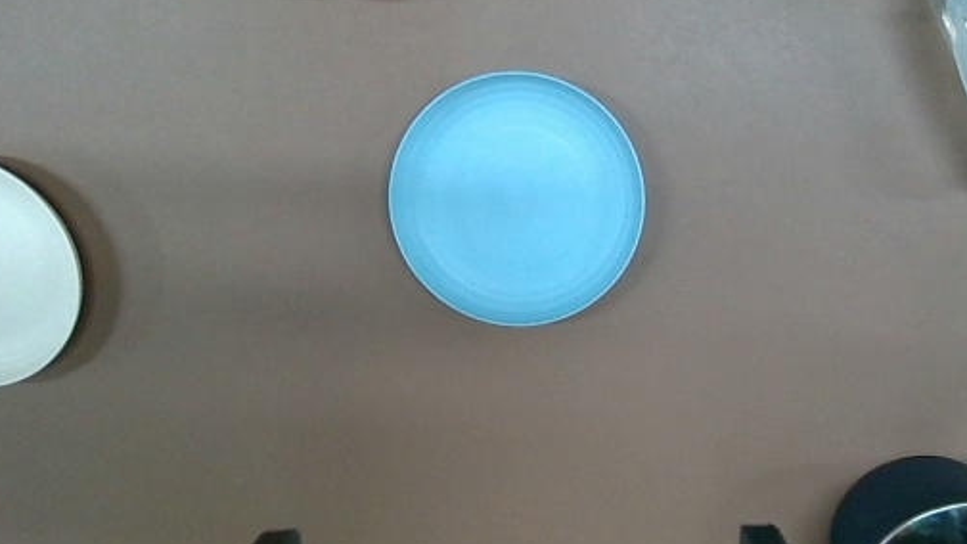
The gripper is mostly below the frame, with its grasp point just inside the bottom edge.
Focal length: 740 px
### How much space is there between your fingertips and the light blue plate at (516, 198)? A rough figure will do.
0.45 m

